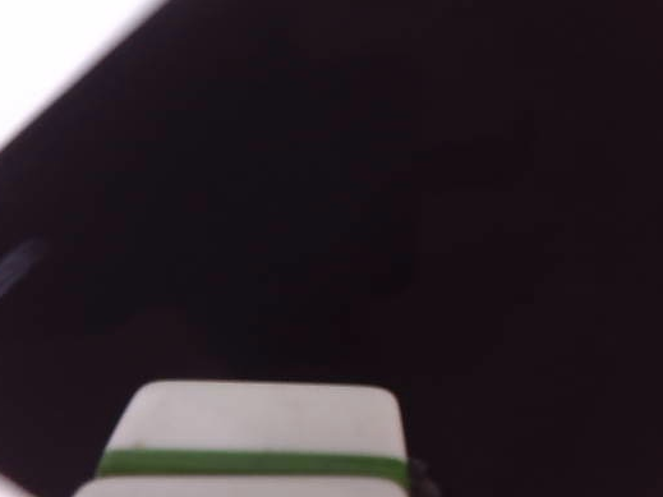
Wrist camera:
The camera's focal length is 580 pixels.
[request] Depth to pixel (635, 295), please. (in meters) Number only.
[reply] 0.193
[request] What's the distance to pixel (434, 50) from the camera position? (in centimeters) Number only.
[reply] 15.8
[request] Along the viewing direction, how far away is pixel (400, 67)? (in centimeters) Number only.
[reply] 15.7
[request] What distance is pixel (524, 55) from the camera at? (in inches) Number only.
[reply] 6.4
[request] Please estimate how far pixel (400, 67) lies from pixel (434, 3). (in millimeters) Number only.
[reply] 18
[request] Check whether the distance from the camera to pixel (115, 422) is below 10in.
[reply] Yes
